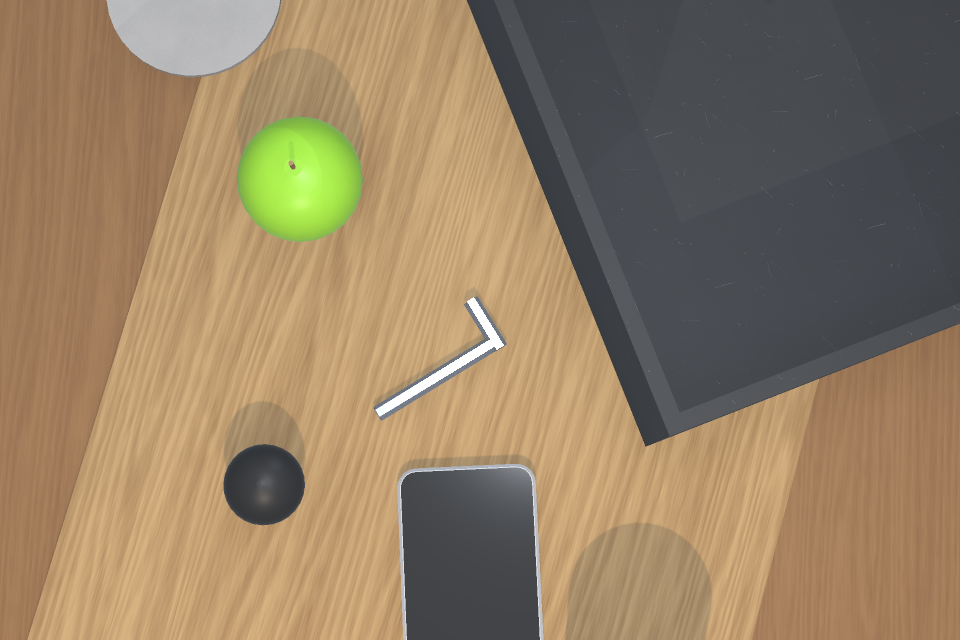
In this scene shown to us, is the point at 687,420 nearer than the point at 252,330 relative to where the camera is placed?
Yes

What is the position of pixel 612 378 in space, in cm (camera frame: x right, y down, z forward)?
(7.2, 3.2, 88.9)

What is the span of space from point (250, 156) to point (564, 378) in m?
0.21

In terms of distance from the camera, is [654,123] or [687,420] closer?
[687,420]

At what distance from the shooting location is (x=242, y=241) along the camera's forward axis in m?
0.90

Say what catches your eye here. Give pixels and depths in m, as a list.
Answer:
- hex key (450, 366): 0.883 m

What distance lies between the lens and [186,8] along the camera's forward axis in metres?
0.91

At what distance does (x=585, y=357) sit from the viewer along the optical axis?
0.89m

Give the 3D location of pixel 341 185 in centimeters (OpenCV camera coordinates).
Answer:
(-7.2, -7.0, 85.0)

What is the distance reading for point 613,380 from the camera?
0.89 m

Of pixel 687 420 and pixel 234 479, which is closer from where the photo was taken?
pixel 687 420

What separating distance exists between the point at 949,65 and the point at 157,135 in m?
0.44

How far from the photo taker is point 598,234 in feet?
2.55

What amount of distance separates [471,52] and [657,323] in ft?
0.60

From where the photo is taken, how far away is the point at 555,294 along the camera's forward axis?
0.90m

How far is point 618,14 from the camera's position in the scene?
91.0 cm

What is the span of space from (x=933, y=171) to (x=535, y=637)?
336mm

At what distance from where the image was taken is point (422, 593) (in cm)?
86.8
